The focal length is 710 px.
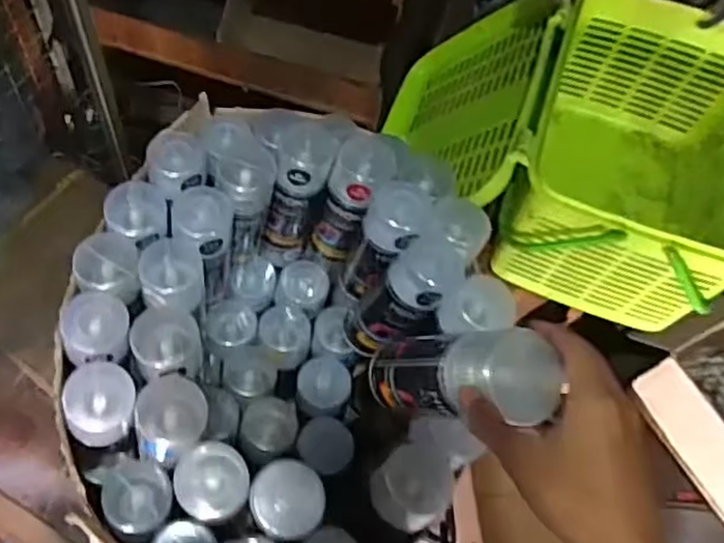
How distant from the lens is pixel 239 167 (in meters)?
0.752

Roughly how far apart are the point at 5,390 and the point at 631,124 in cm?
107.5

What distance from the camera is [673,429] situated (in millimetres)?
1322

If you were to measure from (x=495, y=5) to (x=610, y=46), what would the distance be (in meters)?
0.195

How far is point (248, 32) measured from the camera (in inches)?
68.02

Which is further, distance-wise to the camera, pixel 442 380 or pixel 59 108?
pixel 59 108

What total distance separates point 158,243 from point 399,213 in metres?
0.254

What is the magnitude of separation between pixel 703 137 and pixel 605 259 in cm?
41.7

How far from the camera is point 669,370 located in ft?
4.242

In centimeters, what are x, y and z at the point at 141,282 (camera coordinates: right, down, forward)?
(-21.9, 1.1, 68.4)

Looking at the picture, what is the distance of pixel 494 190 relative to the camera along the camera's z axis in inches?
35.78

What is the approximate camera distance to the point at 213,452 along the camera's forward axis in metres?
0.624

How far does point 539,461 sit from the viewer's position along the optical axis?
1.402ft

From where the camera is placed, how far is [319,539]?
0.641 m

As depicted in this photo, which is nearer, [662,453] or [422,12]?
[422,12]

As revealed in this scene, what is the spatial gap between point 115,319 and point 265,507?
225 millimetres

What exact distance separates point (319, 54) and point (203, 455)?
4.317ft

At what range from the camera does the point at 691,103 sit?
1218 mm

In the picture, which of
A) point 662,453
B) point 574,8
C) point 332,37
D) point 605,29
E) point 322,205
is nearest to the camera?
point 322,205

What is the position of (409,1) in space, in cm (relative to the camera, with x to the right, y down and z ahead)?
(6.8, -40.3, 106.5)

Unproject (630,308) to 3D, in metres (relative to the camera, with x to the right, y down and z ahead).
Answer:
(0.368, 0.050, 1.041)

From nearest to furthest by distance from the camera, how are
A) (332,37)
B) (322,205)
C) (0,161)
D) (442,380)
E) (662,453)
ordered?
(442,380) → (322,205) → (0,161) → (662,453) → (332,37)

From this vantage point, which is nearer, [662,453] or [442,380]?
[442,380]
